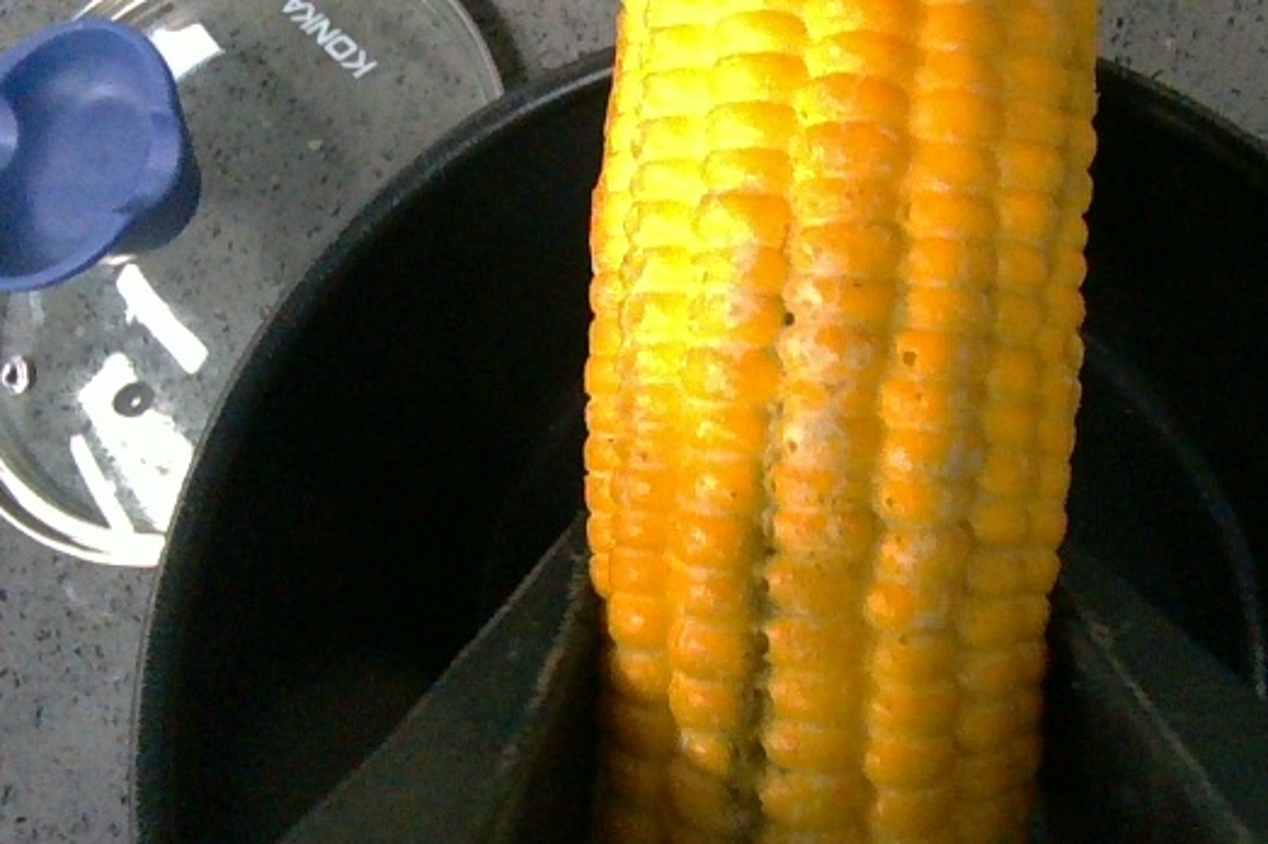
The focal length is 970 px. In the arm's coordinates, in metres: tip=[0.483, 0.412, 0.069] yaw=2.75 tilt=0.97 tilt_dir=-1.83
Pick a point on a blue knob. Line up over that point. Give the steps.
Blue knob: at (86, 175)
Where the gripper would land: (801, 531)
Offset right in the picture ≈ -0.152 m
Offset up in the picture ≈ 0.085 m
Picture right, in the arm's axes = (cos(yaw), sin(yaw)) = (cos(2.75), sin(2.75)) = (-0.924, 0.382)
Picture up, in the arm's axes = (-sin(yaw), cos(yaw)) = (-0.382, -0.924)
Move = offset right × picture right + offset up × picture up = -0.152 × (-0.924, 0.382) + 0.085 × (-0.382, -0.924) = (0.108, -0.137) m
Goal = tip + move = (0.483, 0.412) + (0.108, -0.137) = (0.591, 0.275) m
Distance to move = √(0.108² + (-0.137)²) = 0.174 m
Lined up already (within 0.02 m)? 0.174 ≥ 0.02, so no
